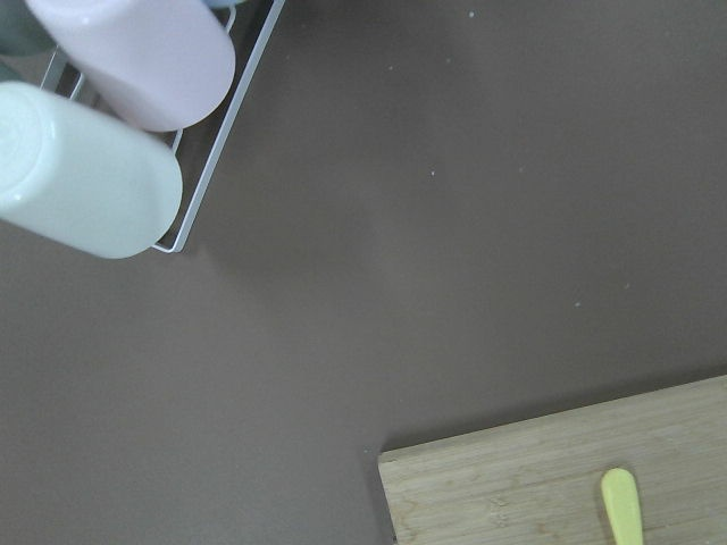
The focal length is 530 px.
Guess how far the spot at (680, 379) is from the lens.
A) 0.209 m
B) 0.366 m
B
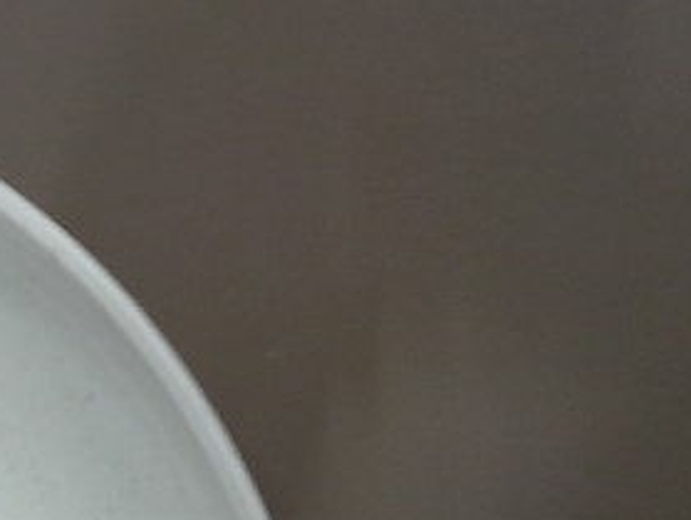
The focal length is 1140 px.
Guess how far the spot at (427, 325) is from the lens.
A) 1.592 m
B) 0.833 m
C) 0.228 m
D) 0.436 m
C
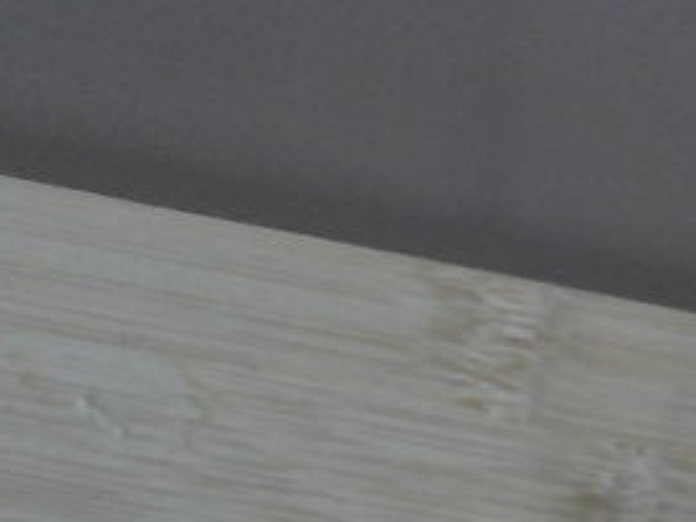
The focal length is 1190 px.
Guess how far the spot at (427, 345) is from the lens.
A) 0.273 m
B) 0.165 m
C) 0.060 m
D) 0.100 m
B
